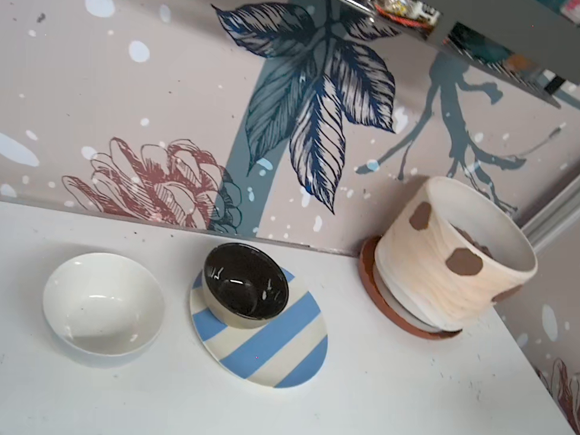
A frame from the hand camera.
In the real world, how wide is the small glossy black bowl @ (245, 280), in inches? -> 4.3 in
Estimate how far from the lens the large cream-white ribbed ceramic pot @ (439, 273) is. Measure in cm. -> 59.5 cm
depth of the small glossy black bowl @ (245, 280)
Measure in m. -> 0.535 m
